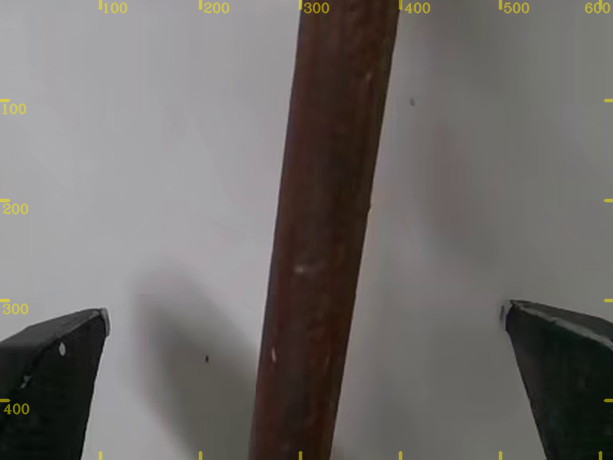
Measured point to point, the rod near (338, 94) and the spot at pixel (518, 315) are 5 centimetres apart.
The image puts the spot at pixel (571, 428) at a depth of 8 centimetres.
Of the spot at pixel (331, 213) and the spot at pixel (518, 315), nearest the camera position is the spot at pixel (331, 213).
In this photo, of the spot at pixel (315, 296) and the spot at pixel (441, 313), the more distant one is the spot at pixel (441, 313).
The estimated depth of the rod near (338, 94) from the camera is 8 centimetres.
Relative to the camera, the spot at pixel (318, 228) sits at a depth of 8 centimetres.
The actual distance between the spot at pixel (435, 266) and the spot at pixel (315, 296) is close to 4 centimetres.
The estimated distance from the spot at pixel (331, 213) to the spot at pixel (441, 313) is 5 centimetres.
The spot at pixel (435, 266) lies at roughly 12 centimetres from the camera.
